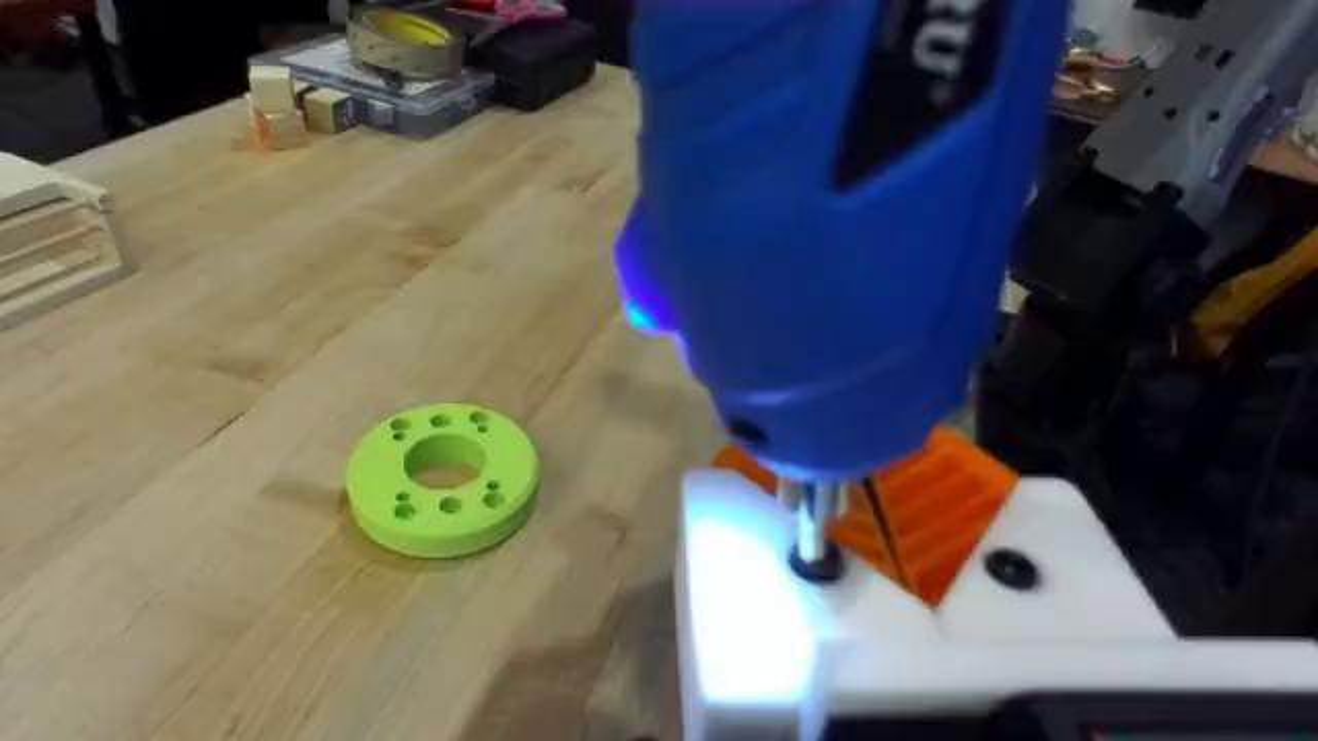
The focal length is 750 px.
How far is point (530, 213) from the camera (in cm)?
61.0
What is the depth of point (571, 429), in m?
0.414
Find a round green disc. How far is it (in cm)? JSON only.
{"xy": [433, 521], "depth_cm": 32.8}
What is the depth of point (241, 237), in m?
0.525
